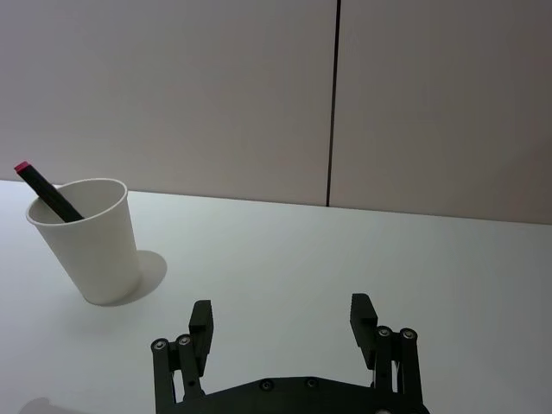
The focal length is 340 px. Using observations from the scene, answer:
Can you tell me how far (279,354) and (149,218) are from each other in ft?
0.95

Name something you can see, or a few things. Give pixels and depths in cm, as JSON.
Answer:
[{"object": "table", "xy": [345, 259], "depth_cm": 41.5}, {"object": "cup", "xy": [86, 241], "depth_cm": 30.6}, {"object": "red-tipped pen", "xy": [47, 194], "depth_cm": 32.4}]

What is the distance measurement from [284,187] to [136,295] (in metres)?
0.25

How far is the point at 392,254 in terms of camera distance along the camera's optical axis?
1.382ft

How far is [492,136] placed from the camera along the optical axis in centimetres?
41.3

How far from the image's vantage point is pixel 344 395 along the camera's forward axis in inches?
4.27

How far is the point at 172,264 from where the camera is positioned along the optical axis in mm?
413

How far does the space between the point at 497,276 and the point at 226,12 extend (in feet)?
1.43

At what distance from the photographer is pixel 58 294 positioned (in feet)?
1.23

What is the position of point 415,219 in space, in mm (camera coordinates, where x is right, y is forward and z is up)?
(195, 477, -18)

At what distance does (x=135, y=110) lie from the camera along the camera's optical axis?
19.11 inches

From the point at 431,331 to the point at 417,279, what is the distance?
70mm

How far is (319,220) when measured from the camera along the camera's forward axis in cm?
48.3

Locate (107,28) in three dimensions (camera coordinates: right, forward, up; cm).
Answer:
(-21.5, 42.9, 22.7)

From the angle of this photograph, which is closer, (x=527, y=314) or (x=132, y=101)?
(x=527, y=314)

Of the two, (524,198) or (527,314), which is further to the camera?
(524,198)

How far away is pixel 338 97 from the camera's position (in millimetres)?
425

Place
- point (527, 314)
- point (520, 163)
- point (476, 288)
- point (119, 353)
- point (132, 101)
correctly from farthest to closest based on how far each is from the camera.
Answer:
1. point (132, 101)
2. point (520, 163)
3. point (476, 288)
4. point (527, 314)
5. point (119, 353)
